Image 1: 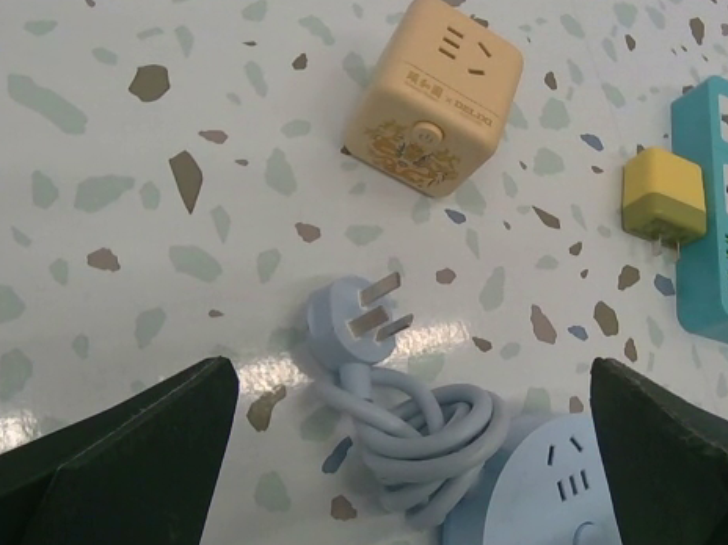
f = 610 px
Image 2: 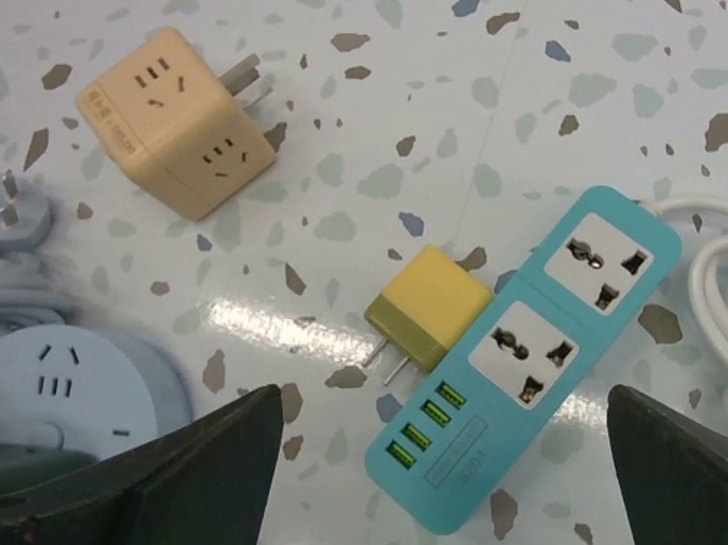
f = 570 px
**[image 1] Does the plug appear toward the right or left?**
Right.

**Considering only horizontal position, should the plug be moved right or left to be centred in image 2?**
Right.

